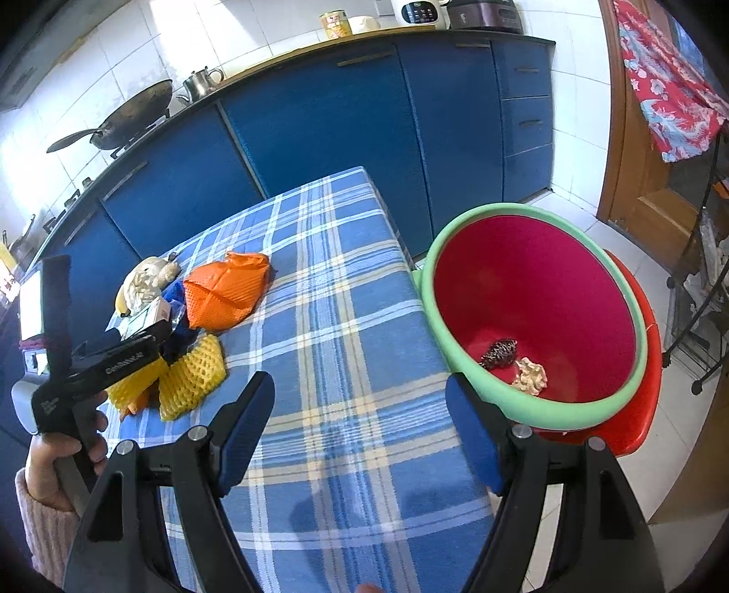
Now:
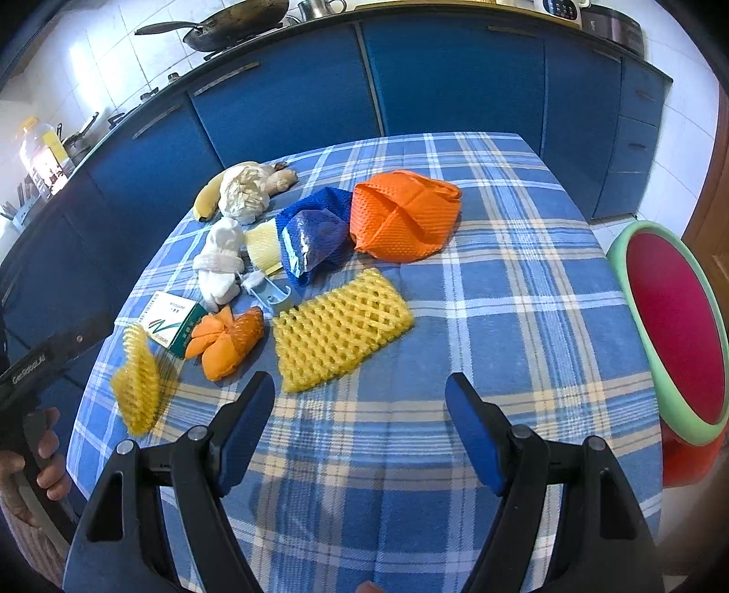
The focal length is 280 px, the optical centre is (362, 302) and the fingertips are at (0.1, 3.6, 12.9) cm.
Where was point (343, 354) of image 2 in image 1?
[185, 398]
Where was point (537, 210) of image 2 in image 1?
[341, 246]
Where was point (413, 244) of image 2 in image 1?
[228, 313]
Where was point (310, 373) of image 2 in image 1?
[171, 411]
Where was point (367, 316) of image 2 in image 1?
[199, 372]
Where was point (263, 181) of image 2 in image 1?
[154, 278]
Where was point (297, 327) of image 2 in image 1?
[165, 383]
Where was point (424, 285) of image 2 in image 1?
[239, 342]
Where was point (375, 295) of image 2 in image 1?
[205, 357]
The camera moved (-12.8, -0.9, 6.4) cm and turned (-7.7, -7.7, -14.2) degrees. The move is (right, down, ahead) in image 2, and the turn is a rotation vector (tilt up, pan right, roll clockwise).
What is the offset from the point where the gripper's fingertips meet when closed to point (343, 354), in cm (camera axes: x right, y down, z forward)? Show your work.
Same point in image 1: (185, 398)
Lens distortion: too large to triangulate
Estimated depth ≈ 16.2 cm
Right of the camera = (x - centre x) * depth / focal length = (343 - 362) * 16.2 / 280 = -1.1 cm
Down from the camera = (y - centre y) * depth / focal length = (354 - 302) * 16.2 / 280 = 3.0 cm
Offset = (right, down, depth) - fingertips = (-1.1, 3.0, 16.2) - (0.1, 3.6, 12.9) = (-1.2, -0.6, 3.3) cm
If I closed now, would that point be between the fingertips? no
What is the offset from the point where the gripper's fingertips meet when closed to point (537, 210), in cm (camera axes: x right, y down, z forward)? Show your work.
Same point in image 1: (341, 246)
Lens distortion: too large to triangulate
Estimated depth ≈ 21.6 cm
Right of the camera ≈ 16.4 cm
Down from the camera ≈ -8.6 cm
Offset = (right, down, depth) - fingertips = (16.4, -8.6, 21.6) - (0.1, 3.6, 12.9) = (16.3, -12.2, 8.7) cm
If I closed now, would that point be between the fingertips? no
